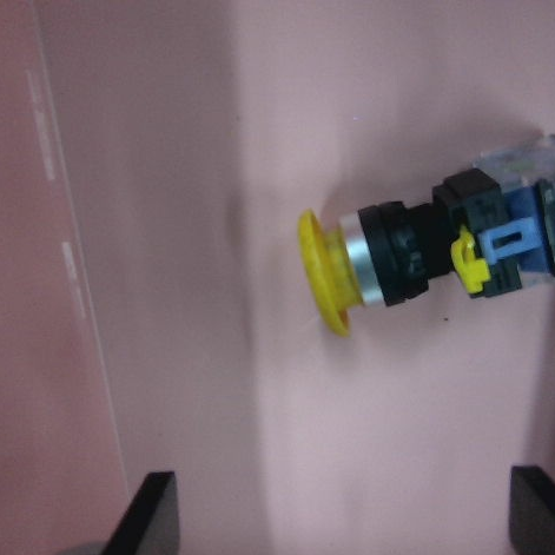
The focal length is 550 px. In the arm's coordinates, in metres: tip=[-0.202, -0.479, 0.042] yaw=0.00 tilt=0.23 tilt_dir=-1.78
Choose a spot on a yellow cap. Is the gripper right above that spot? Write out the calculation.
Yellow cap: pixel (332, 277)
Where the gripper would land: (337, 402)
Gap right in the picture ≈ -0.002 m
Gap up in the picture ≈ 0.060 m
Picture right, in the arm's axes = (cos(yaw), sin(yaw)) = (cos(0.00), sin(0.00)) = (1.000, 0.000)
Picture up, in the arm's axes = (-sin(yaw), cos(yaw)) = (0.000, 1.000)
Move = gap right · picture right + gap up · picture up = -0.002 · (1.000, 0.000) + 0.060 · (0.000, 1.000) = (-0.002, 0.060) m
Target = tip + move = (-0.202, -0.479) + (-0.002, 0.060) = (-0.204, -0.419) m
Length of the move = √((-0.002)² + 0.060²) = 0.060 m
Lined up (within 0.02 m)? 0.060 ≥ 0.02, so no
